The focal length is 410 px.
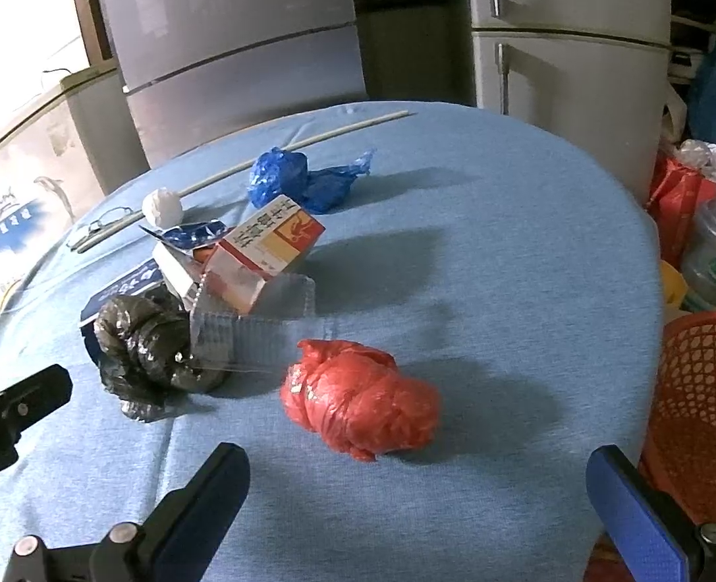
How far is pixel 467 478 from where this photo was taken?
171mm

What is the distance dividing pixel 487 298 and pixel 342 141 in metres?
0.39

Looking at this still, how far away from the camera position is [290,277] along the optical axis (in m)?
0.25

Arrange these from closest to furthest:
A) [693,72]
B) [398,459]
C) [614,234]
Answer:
[398,459], [614,234], [693,72]

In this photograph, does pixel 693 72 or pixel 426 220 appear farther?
pixel 693 72

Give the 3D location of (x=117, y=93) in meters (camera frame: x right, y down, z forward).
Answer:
(-0.759, -0.614, 0.981)

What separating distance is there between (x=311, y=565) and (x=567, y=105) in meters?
0.97

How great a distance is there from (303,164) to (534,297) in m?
0.25

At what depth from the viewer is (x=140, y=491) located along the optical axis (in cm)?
19.8

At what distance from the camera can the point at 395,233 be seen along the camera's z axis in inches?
13.42

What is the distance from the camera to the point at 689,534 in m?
0.05

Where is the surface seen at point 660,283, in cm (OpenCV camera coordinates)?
(21.9, -1.0, 23.6)

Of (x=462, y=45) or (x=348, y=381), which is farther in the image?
(x=462, y=45)

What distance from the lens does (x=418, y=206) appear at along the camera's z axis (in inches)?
14.58

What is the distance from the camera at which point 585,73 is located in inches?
28.04

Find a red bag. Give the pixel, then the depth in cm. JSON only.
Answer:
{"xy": [365, 403], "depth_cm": 16.1}

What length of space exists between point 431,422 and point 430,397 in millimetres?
11

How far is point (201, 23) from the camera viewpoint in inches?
26.40
